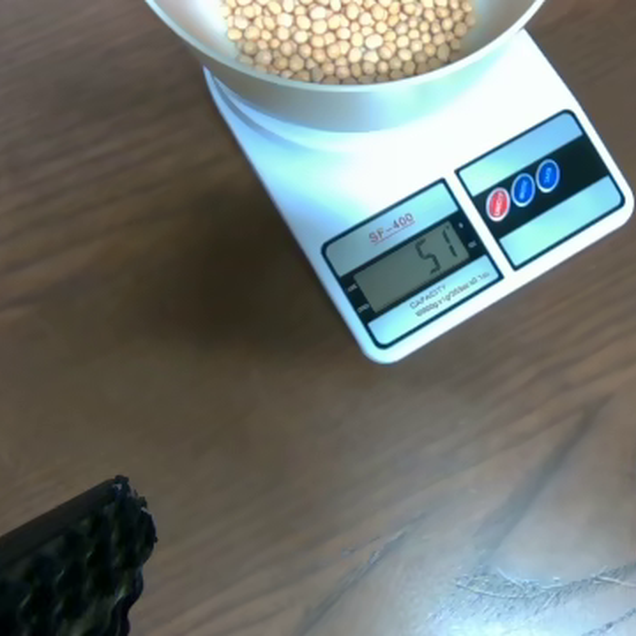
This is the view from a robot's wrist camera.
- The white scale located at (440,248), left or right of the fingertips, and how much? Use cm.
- right 1.8 cm
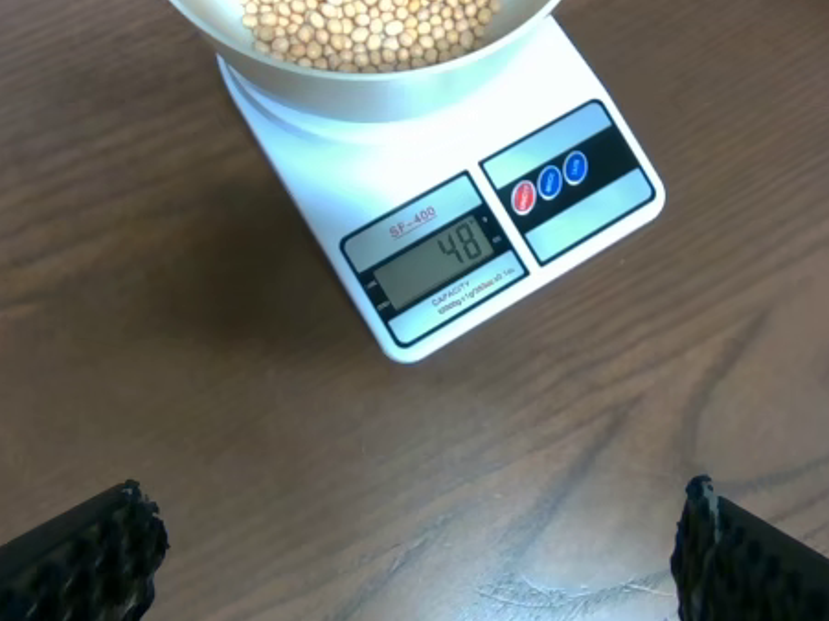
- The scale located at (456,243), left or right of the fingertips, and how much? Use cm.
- right 1.5 cm
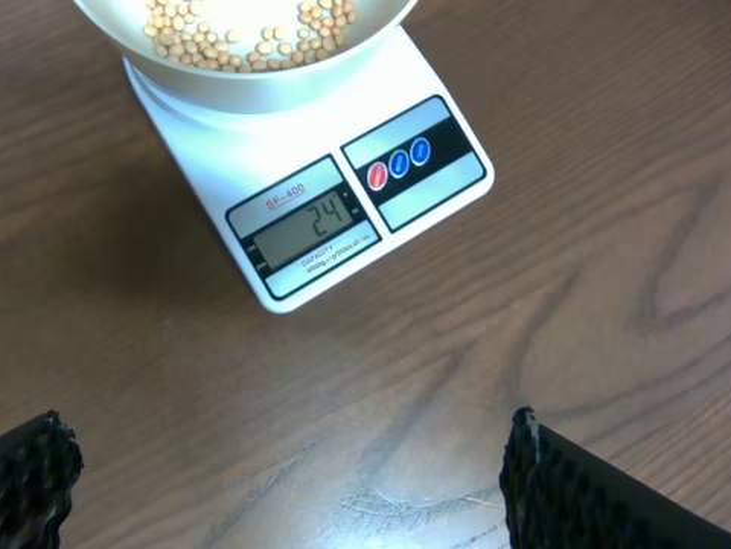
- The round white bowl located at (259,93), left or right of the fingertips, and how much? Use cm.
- left 1.5 cm
